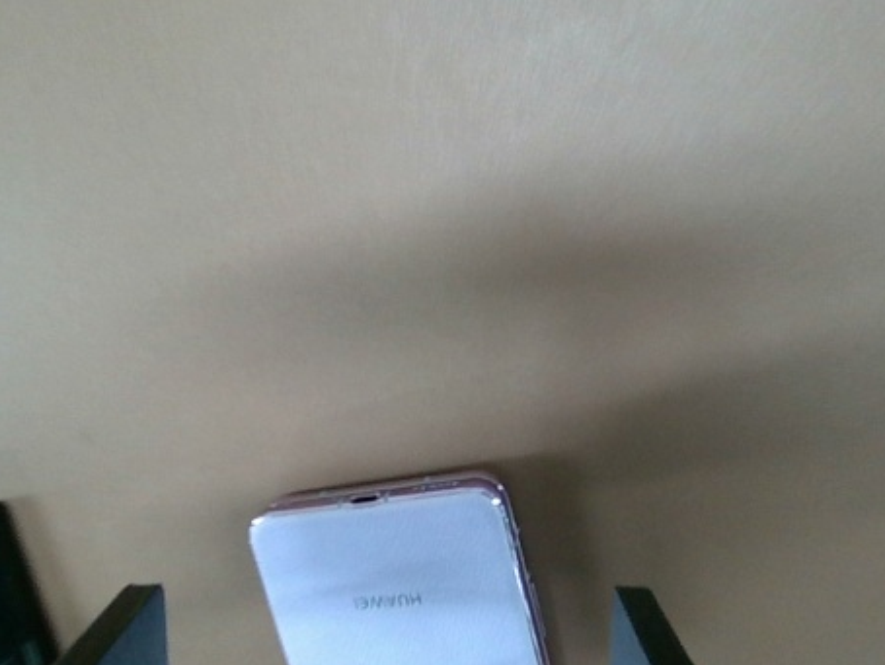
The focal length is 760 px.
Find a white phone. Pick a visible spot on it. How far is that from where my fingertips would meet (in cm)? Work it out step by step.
Where the fingertips would meet: at (389, 604), depth: about 16.4 cm
White phone: at (398, 584), depth: about 20.6 cm
Ahead = object depth - fingertip depth = 20.6 - 16.4 = 4.2 cm
Right of the fingertips: about 0.0 cm
Down from the fingertips: about 1.0 cm
Straight-line distance = sqrt(ahead^2 + right^2 + down^2) = sqrt(4.2^2 + 0.0^2 + 1.0^2) = 4.3 cm
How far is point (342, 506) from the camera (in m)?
0.206
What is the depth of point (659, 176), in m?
0.185
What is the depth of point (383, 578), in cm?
20.7
